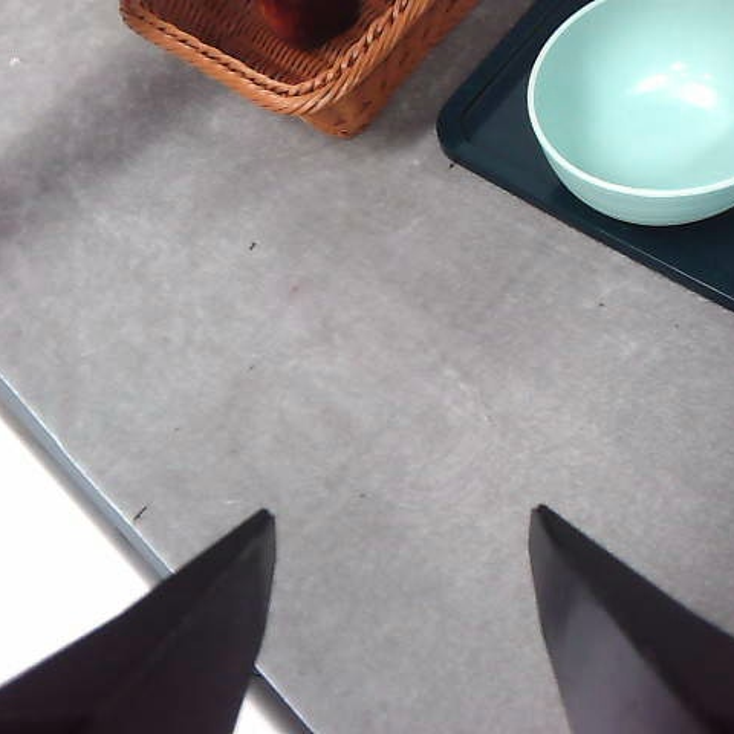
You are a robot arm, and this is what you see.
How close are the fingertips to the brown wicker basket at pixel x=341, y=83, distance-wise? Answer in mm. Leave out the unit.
278

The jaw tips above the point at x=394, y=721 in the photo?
yes

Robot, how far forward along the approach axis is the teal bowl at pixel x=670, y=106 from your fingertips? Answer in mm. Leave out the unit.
270

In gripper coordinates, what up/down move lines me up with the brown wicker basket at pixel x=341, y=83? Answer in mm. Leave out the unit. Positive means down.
-78

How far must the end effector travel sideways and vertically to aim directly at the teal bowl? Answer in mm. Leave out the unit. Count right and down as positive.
+137, -67

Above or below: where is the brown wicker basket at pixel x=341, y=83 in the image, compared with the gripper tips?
above

